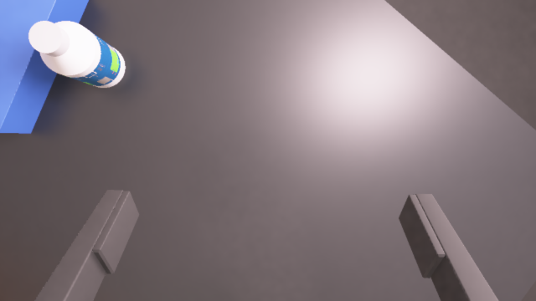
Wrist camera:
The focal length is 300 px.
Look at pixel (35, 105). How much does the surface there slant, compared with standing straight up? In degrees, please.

0 deg

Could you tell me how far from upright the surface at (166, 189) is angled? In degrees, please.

90 deg

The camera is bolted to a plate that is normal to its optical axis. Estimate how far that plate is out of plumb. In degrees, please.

84 deg

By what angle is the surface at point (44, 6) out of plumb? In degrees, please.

90 deg

